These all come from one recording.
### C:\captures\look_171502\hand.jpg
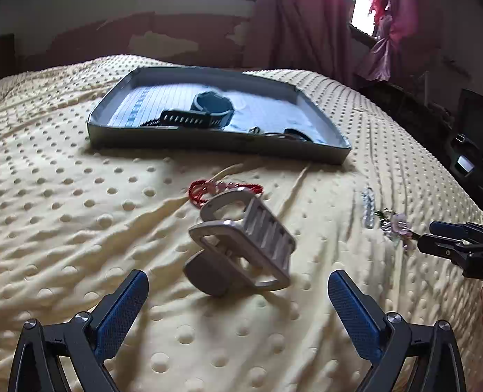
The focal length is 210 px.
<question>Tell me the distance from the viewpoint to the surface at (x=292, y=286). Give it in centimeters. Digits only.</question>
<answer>12.2</answer>
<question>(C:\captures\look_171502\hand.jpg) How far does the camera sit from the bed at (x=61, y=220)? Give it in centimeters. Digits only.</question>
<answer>10.8</answer>
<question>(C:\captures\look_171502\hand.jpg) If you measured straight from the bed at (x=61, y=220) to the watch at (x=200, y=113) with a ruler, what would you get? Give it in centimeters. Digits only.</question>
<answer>16.2</answer>
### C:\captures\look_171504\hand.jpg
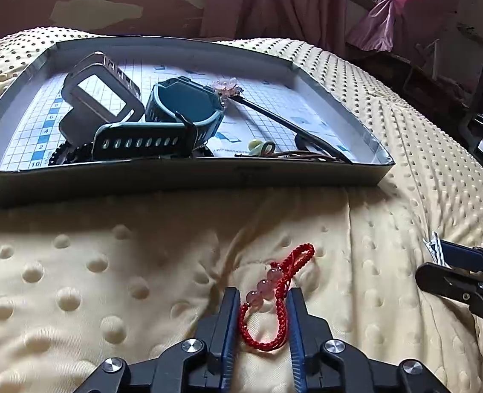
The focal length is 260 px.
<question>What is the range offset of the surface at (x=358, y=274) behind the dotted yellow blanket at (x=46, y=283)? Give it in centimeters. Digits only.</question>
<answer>5.3</answer>
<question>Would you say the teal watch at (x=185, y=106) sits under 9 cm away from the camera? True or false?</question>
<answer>False.</answer>
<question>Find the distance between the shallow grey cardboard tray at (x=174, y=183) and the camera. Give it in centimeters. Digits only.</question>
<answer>14.2</answer>
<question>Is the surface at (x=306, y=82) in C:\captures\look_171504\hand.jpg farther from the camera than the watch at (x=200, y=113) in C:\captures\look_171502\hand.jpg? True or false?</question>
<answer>True.</answer>
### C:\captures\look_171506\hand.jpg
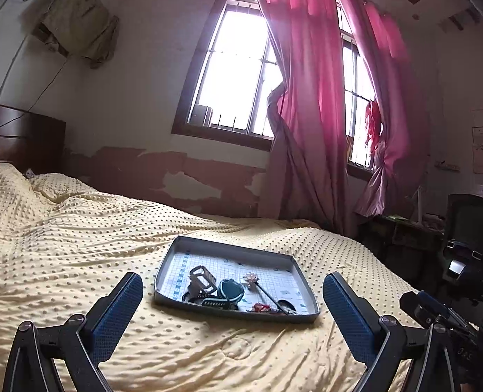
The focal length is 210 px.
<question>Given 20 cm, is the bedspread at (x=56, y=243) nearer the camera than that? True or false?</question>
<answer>False.</answer>
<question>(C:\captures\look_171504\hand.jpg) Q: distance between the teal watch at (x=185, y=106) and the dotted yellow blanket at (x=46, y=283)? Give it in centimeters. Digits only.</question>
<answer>13.7</answer>
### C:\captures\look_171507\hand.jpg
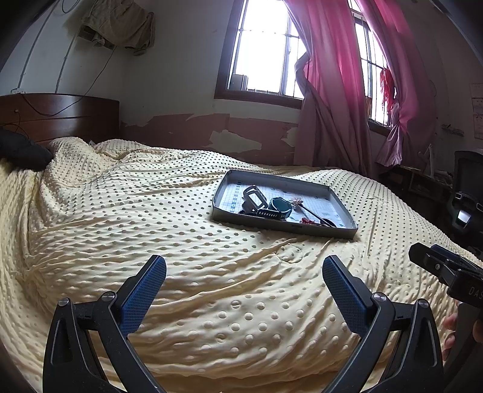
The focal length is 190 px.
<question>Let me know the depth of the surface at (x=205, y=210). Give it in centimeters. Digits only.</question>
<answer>41.9</answer>
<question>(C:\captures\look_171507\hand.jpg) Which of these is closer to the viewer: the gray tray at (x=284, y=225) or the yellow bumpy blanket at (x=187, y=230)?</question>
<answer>yellow bumpy blanket</answer>
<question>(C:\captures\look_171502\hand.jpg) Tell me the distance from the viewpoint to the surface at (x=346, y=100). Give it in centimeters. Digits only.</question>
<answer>48.1</answer>
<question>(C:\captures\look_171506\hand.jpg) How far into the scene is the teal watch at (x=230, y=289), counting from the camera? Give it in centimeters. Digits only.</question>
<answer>40.4</answer>
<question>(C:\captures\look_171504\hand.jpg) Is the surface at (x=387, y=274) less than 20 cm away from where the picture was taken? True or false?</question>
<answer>True.</answer>
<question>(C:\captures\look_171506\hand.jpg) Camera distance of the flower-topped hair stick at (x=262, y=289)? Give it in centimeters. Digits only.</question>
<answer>45.3</answer>
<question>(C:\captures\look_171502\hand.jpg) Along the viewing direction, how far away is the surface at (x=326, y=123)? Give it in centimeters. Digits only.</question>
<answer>33.5</answer>
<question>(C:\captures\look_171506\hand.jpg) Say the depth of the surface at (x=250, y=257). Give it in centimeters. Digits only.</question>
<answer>58.9</answer>
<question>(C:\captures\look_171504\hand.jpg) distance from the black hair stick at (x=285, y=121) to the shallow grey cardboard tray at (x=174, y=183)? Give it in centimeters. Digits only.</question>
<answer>14.3</answer>
